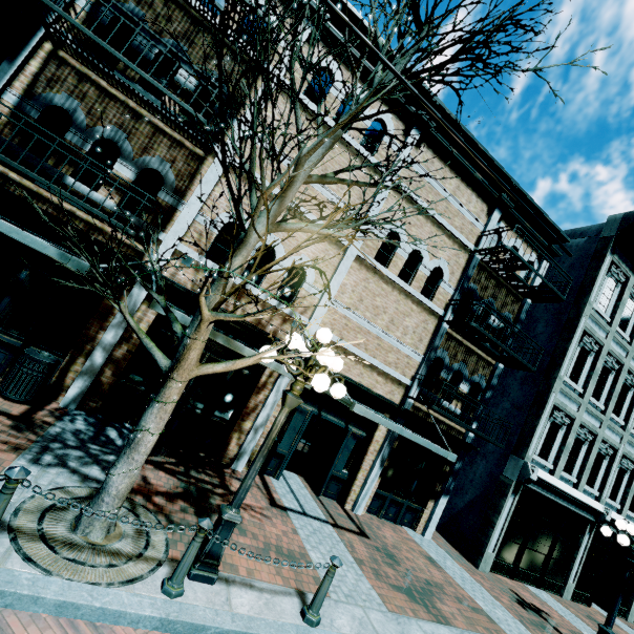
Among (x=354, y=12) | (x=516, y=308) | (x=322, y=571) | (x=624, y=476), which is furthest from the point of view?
(x=624, y=476)

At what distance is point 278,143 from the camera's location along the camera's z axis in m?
8.73

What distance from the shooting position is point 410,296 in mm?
10435

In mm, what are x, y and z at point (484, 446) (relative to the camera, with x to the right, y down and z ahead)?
(6340, 4913, 12532)

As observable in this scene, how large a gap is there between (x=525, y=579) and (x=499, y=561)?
173cm

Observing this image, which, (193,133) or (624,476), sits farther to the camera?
(624,476)

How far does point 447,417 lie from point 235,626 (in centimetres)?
796

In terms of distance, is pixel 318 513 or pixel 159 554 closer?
pixel 159 554

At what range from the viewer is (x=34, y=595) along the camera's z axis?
3137 millimetres

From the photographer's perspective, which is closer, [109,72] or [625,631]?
[109,72]

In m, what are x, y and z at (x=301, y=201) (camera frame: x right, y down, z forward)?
(-0.28, -2.14, 6.26)

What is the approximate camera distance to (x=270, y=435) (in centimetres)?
470

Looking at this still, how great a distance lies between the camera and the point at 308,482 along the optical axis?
10.4 meters

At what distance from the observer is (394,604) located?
20.1ft

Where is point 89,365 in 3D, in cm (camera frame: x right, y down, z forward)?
(-485, 105, 724)

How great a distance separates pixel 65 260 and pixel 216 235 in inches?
158

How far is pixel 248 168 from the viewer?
15.5 ft

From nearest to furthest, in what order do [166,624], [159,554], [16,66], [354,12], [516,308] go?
[166,624] < [159,554] < [16,66] < [354,12] < [516,308]

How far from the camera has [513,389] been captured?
1271 cm

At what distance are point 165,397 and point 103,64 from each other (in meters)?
6.80

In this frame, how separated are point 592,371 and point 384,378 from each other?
8.49 metres

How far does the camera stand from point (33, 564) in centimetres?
342

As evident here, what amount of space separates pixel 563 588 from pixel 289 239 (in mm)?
16154
